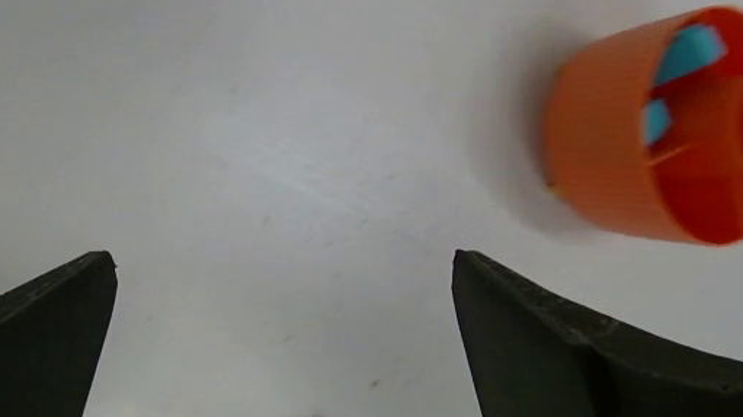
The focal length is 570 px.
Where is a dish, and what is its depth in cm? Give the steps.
Position in the image: (625, 135)
Endpoints: (650, 23), (650, 237)
Size in the image = 237 − 23 = 214 px
Actual size ≈ 13.4 cm
Distance = focal length × actual size / size in the image = 570 × 13.4 / 214 = 35.7 cm
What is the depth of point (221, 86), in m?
0.331
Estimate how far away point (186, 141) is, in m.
0.324
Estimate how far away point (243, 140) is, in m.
0.337
